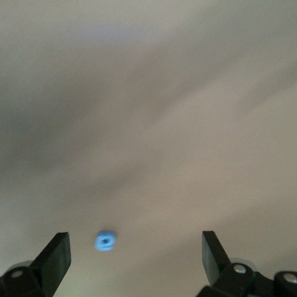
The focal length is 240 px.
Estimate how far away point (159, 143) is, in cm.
26.5
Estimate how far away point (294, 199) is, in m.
0.351
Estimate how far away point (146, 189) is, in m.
0.301
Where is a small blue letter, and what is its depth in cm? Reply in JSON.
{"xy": [105, 241], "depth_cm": 33.9}
